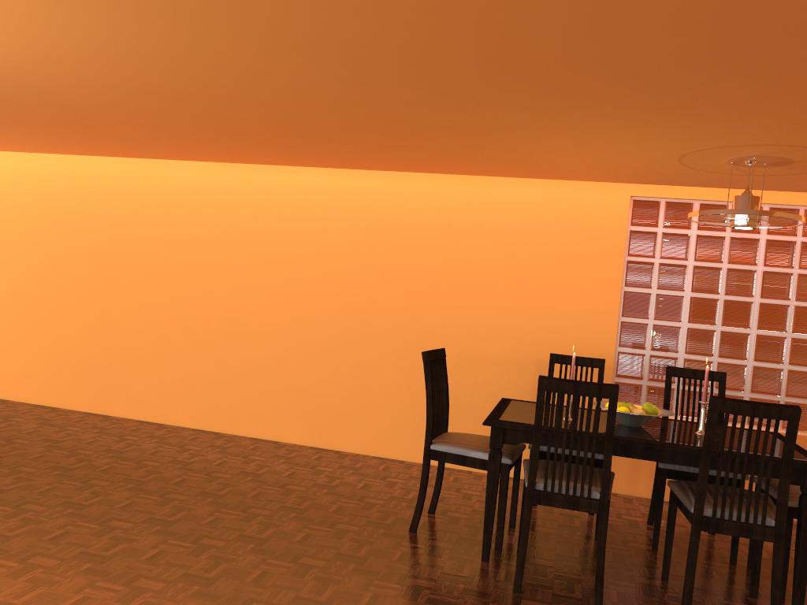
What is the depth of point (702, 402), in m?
2.894
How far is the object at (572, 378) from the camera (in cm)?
296.3
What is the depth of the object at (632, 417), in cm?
298.3
